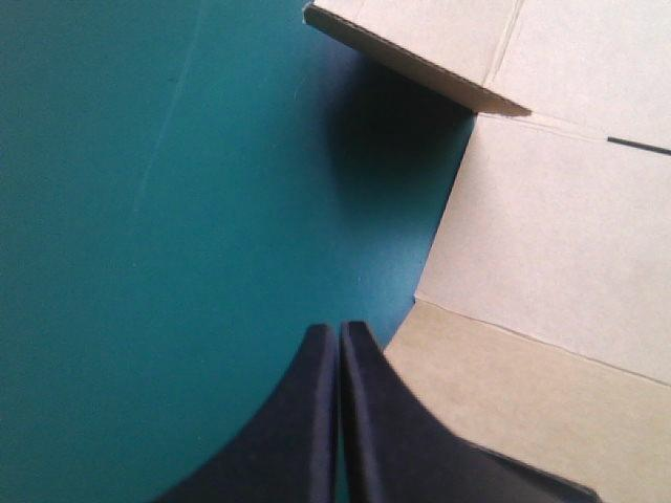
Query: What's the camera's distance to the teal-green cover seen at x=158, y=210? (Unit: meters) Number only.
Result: 0.258
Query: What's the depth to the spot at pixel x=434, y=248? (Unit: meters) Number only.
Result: 0.228
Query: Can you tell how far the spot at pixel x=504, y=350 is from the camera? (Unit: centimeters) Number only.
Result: 20.7
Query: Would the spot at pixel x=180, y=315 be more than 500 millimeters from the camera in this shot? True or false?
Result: false
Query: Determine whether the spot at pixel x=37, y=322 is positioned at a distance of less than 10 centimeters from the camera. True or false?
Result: false
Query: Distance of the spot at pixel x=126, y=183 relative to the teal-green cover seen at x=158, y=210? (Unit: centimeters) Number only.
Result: 2.5
